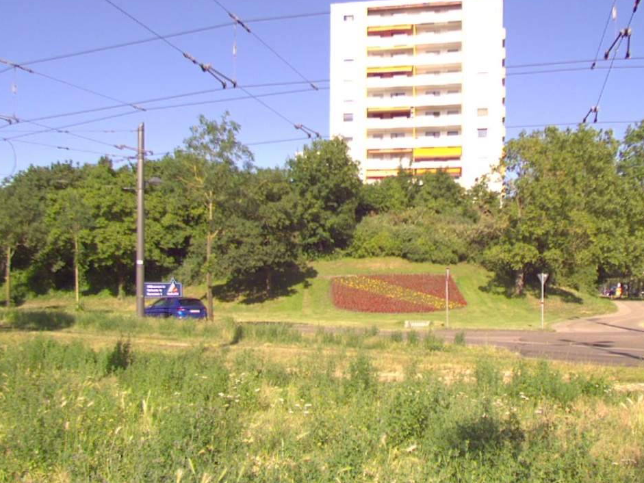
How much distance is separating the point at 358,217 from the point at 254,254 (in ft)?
54.0

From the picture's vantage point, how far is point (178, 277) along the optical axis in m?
55.8

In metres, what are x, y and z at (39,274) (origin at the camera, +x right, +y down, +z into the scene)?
(-29.45, 3.45, 73.58)

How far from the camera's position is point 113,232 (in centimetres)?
5354

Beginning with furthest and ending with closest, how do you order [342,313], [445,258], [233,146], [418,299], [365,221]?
[365,221], [445,258], [418,299], [342,313], [233,146]

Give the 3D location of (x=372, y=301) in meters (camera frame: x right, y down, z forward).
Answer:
(3.39, 3.87, 44.94)

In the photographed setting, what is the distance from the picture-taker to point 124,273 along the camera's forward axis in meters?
65.9

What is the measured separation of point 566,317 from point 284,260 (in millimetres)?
19072

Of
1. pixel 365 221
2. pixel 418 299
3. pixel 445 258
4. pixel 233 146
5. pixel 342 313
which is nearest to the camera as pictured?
pixel 233 146

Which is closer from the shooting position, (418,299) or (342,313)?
(342,313)

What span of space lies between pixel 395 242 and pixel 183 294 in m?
17.1

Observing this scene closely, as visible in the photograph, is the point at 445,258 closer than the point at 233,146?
No

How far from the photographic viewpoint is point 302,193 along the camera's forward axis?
53.2m

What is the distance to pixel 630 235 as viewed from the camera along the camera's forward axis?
230ft

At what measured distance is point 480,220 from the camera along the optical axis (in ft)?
191

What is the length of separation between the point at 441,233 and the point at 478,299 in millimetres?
9278

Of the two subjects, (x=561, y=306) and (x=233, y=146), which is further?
(x=561, y=306)

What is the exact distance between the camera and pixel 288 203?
45623 millimetres

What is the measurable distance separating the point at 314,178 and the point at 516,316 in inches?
736

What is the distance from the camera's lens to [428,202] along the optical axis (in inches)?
2502

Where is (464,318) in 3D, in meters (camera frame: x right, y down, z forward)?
(8.73, 4.55, 41.07)

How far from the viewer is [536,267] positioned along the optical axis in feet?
170

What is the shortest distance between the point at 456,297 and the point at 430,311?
4.72 metres
